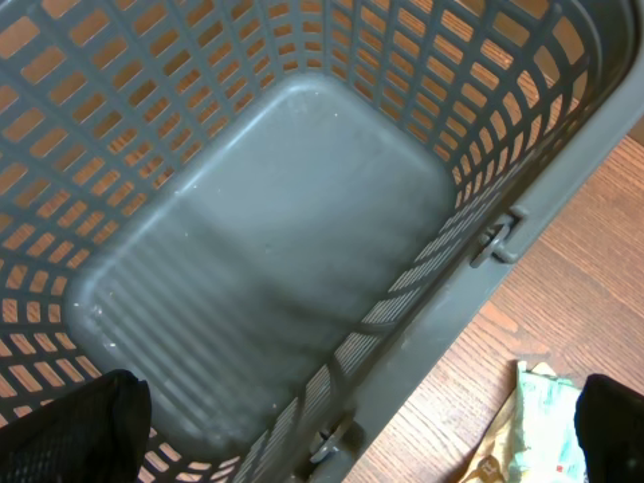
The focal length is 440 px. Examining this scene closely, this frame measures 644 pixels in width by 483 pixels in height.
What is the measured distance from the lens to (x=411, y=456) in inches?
15.87

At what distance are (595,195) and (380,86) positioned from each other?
0.26m

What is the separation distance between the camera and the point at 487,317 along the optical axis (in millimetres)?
429

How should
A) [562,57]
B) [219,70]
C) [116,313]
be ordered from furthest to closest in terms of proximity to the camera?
1. [116,313]
2. [219,70]
3. [562,57]

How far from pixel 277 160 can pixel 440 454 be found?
33.3 cm

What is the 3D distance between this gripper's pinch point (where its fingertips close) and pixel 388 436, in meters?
0.35

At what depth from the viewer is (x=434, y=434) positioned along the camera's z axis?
1.333ft

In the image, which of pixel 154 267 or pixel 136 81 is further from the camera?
pixel 154 267

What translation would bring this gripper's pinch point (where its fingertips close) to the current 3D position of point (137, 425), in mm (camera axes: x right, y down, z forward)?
(-47, 7, 4)

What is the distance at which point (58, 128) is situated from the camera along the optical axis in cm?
31.3

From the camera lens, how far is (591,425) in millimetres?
83

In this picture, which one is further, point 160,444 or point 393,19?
point 160,444

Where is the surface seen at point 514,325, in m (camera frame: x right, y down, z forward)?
(0.195, 0.085, 0.425)

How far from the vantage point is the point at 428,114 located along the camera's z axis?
1.321 feet

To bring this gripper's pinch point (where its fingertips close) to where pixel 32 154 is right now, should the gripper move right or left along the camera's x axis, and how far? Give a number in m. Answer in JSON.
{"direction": "left", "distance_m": 0.199}

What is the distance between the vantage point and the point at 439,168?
447 millimetres

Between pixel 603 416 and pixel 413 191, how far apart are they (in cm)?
38.1

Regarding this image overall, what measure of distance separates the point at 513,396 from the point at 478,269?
1.086 feet

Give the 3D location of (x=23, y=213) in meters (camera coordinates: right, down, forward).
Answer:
(-0.215, -0.020, 0.329)

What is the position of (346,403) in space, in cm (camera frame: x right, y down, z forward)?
(0.8, 5.1, 13.6)

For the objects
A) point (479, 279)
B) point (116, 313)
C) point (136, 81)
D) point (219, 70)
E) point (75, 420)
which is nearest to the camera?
point (75, 420)

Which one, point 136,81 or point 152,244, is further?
point 152,244

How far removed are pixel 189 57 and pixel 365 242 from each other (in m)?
0.23

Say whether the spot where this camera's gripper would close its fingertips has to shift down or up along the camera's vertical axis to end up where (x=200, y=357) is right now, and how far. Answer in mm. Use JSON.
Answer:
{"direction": "down", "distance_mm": 75}

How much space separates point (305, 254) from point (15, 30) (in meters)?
0.27

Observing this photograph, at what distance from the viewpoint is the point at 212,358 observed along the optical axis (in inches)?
16.48

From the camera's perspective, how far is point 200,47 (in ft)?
1.15
